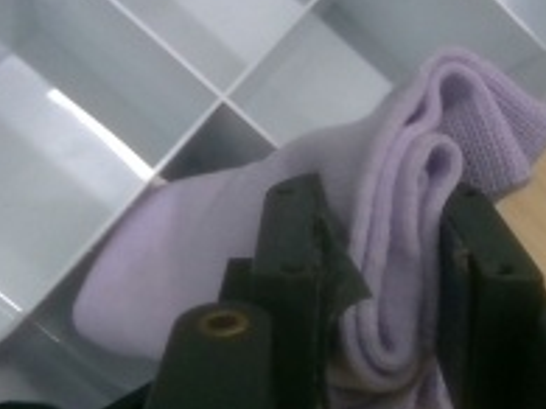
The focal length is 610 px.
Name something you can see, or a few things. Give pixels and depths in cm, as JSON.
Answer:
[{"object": "folded lilac cloth", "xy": [421, 177], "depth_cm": 9.1}]

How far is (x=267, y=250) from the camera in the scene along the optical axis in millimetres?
78

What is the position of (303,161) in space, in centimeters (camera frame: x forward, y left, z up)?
(10.4, -0.5, 0.7)

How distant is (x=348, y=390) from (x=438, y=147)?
0.128 ft

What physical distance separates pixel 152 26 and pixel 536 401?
0.549ft

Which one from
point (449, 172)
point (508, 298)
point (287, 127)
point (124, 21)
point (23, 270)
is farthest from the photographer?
point (287, 127)

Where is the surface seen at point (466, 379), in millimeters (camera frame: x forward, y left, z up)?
(74, -24, -22)

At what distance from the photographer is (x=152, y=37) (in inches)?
5.66

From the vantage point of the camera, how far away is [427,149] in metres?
0.089

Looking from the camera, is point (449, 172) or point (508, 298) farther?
point (449, 172)

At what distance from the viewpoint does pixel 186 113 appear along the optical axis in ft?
0.549

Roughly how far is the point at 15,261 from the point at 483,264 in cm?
14.4

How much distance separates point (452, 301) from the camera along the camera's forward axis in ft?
0.263

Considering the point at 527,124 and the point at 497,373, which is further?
the point at 527,124

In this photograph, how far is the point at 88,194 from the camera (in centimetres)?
18.5

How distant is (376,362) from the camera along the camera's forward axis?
0.276 ft

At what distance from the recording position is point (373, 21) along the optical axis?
208 mm

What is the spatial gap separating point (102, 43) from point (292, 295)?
117 millimetres
